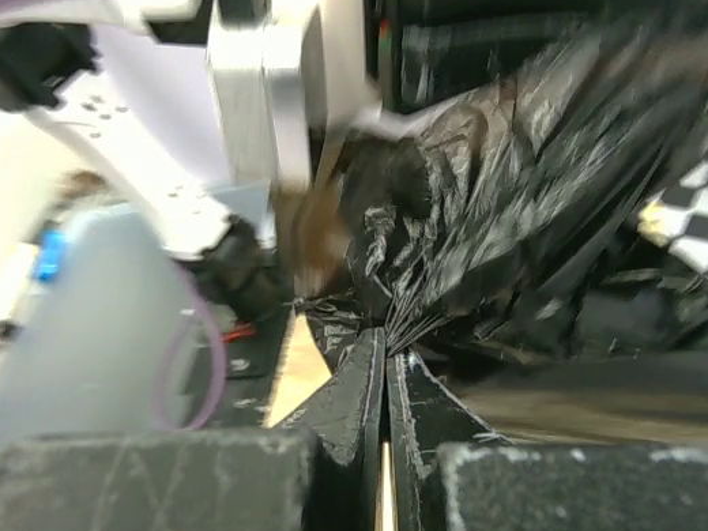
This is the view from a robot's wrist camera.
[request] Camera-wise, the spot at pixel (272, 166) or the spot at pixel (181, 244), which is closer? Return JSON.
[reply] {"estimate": "spot at pixel (272, 166)"}
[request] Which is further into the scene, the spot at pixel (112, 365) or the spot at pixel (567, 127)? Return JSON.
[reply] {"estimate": "spot at pixel (112, 365)"}
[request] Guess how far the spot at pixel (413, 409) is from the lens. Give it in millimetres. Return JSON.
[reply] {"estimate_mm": 87}
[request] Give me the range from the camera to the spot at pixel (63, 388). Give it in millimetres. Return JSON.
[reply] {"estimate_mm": 750}
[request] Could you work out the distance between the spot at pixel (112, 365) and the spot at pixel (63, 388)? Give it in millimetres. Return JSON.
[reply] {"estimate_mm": 77}
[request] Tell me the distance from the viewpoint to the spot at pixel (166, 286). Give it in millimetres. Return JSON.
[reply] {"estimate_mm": 807}
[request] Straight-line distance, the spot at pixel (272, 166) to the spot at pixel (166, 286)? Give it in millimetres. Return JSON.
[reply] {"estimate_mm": 708}
